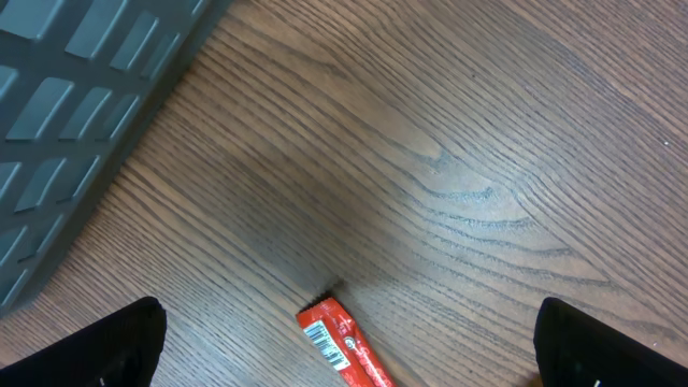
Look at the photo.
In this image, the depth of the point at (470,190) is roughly 0.22 meters.
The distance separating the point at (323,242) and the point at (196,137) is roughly 0.10 meters.
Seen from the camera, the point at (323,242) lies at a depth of 0.22 meters.
